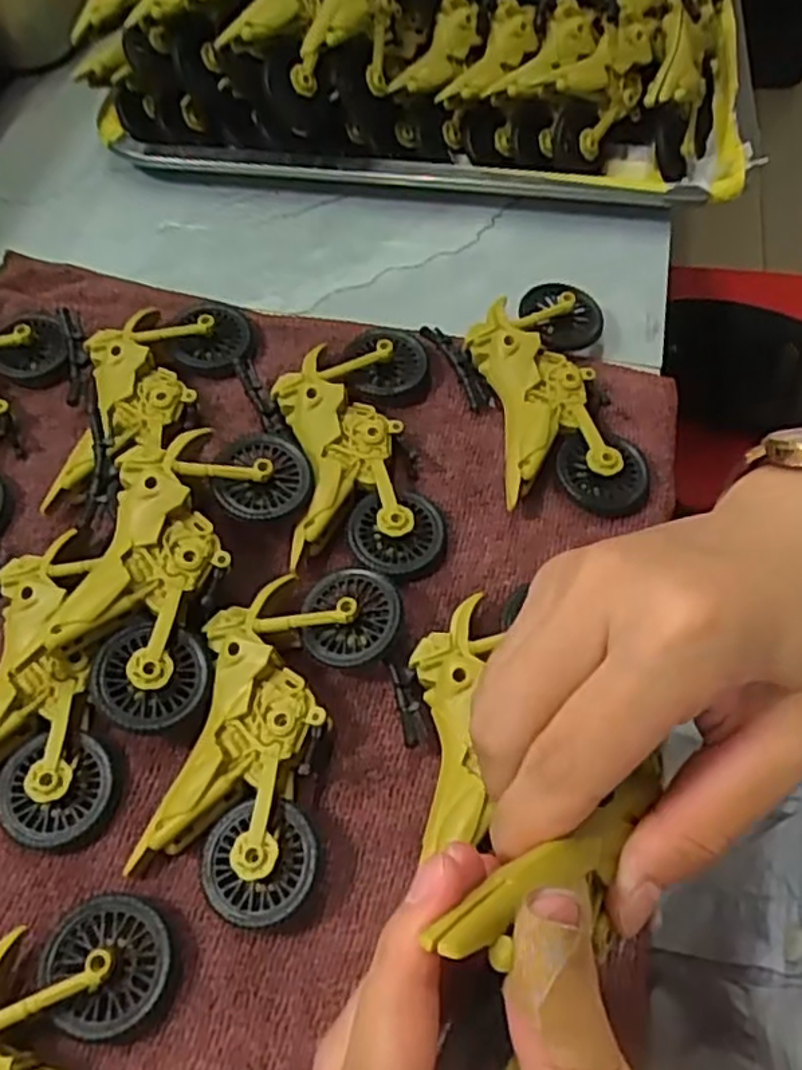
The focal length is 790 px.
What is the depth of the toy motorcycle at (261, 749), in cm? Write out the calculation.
Edges: (350, 570), (229, 924)
True span ≈ 12.5 cm
Span in the image = √((350 − 229)² + (924 − 570)²) = 374 px
Depth = focal length × true span / span in the image = 790 × 12.5 / 374 = 26.4 cm
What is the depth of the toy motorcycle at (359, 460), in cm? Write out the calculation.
Edges: (383, 339), (408, 579)
True span ≈ 9.9 cm
Span in the image = √((408 − 383)² + (579 − 339)²) = 241 px
Depth = focal length × true span / span in the image = 790 × 9.9 / 241 = 32.5 cm
